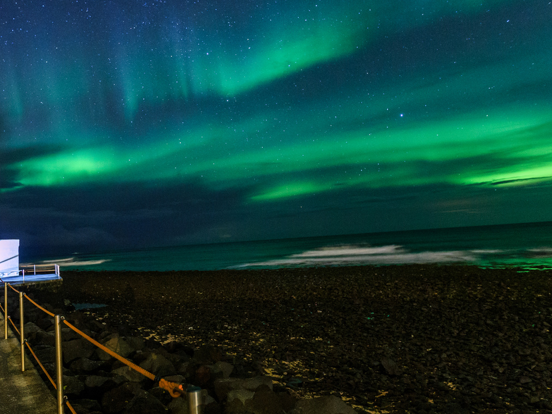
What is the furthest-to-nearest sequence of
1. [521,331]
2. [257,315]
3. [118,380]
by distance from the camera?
[257,315] → [521,331] → [118,380]

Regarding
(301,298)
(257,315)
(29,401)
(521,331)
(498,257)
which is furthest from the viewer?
(498,257)

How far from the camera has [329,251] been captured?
5763 centimetres

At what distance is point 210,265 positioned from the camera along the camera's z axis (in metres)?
45.4

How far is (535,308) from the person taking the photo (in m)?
14.3

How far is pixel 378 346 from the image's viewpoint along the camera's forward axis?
32.2 feet

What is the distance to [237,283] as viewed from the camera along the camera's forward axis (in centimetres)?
2528

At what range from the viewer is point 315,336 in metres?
11.2

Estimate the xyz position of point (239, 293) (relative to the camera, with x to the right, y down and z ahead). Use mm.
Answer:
(-1795, 4098, 21096)

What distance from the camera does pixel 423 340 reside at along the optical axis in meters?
10.4

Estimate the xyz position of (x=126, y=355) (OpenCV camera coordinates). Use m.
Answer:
(-2.57, 2.55, 7.44)

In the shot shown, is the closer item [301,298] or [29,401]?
[29,401]

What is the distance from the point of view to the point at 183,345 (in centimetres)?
947

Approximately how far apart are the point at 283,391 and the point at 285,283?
679 inches

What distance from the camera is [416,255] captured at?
4237 centimetres

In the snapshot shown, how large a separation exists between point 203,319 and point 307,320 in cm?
337

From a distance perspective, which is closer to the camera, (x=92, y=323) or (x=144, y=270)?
(x=92, y=323)

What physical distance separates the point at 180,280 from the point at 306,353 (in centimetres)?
1984

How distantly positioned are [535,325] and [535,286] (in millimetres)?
7769

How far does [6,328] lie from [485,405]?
7218mm

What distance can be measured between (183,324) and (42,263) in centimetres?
5810

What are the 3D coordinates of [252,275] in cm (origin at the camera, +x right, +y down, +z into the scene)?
(-160, 450, 2907)

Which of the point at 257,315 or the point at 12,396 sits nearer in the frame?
the point at 12,396
